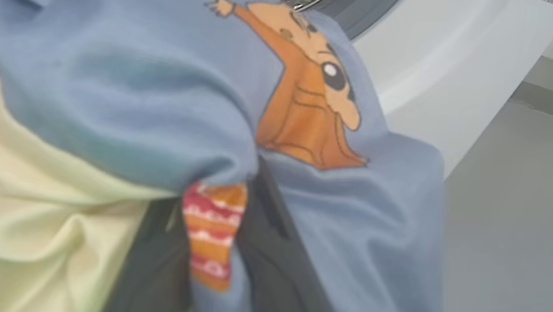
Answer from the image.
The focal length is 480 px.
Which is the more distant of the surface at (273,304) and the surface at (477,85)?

The surface at (477,85).

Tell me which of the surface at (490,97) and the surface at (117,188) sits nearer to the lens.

The surface at (117,188).

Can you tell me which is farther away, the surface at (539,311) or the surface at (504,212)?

The surface at (504,212).

